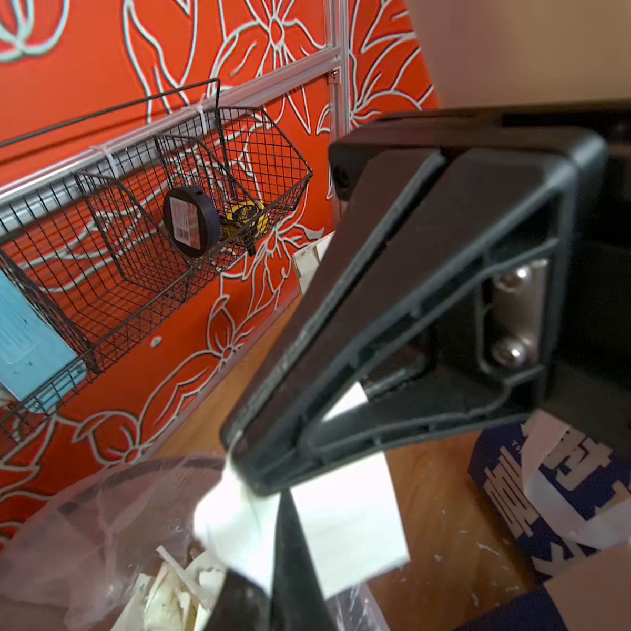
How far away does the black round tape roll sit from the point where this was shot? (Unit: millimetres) about 422 mm
